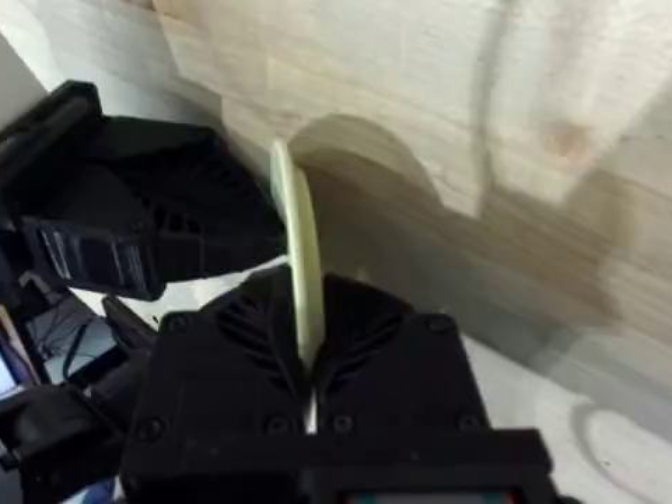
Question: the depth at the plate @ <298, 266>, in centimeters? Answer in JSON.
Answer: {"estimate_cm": 16.0}

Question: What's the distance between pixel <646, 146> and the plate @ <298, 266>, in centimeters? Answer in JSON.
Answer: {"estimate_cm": 10.0}

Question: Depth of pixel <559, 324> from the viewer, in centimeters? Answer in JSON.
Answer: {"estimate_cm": 18.0}

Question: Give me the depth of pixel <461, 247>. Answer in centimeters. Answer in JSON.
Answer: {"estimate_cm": 19.1}

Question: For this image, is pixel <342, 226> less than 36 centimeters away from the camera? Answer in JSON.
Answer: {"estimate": true}

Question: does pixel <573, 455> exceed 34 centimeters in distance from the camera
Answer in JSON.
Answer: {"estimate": false}

